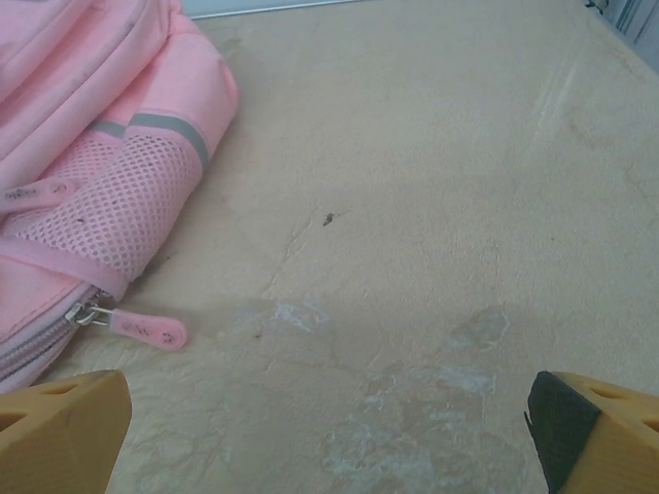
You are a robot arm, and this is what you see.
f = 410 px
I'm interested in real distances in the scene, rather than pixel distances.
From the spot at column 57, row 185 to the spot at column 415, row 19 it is 29.0 centimetres.
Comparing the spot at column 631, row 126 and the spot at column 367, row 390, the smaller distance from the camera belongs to the spot at column 367, row 390.
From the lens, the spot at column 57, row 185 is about 18.0 centimetres away.
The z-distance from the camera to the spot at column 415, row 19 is 32.8 centimetres.
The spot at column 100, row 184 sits 18.0 centimetres from the camera.
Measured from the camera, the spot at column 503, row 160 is 22.3 centimetres away.
